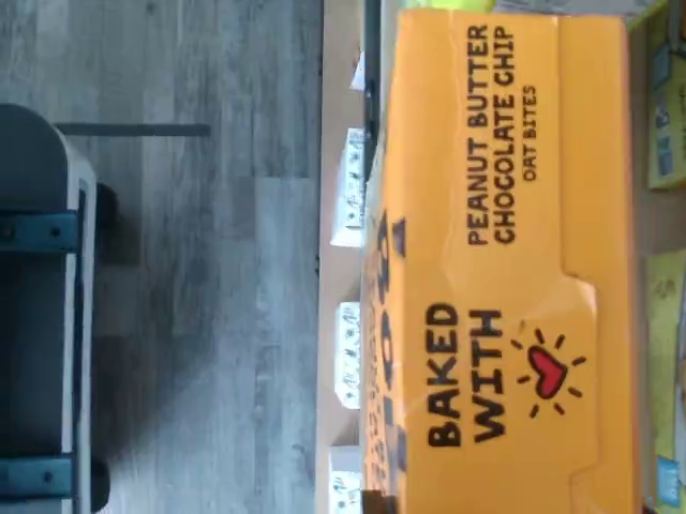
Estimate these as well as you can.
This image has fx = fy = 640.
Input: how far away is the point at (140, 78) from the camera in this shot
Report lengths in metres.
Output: It's 1.022 m away.
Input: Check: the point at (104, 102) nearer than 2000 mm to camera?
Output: yes
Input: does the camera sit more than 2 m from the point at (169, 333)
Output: no
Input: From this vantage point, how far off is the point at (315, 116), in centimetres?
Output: Roughly 104.0 cm.
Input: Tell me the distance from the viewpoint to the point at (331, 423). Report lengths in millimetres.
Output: The point at (331, 423) sits about 908 mm away.
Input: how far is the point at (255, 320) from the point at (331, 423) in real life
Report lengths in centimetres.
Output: Close to 20.2 cm.
